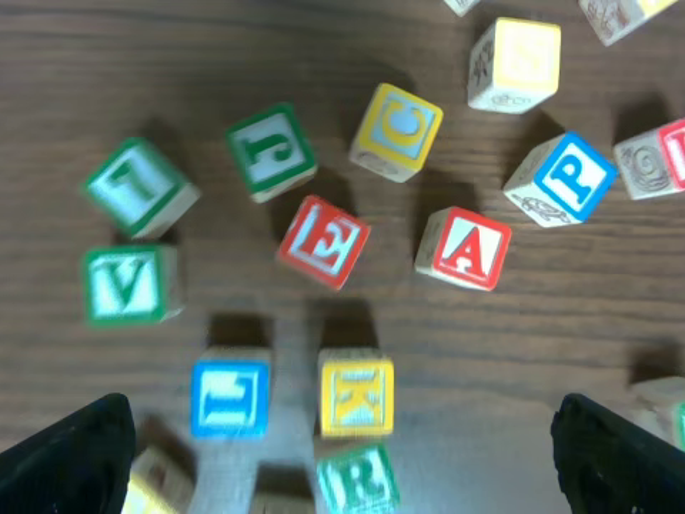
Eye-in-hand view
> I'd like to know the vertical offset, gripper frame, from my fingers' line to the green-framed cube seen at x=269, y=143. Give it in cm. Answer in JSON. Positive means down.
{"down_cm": -3.1}
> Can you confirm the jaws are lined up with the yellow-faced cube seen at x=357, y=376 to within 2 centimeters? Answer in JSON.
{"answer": false}
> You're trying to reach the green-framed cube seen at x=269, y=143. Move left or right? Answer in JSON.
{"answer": "left"}
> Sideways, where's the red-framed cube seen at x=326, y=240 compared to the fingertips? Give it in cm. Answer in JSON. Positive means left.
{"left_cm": 0.5}
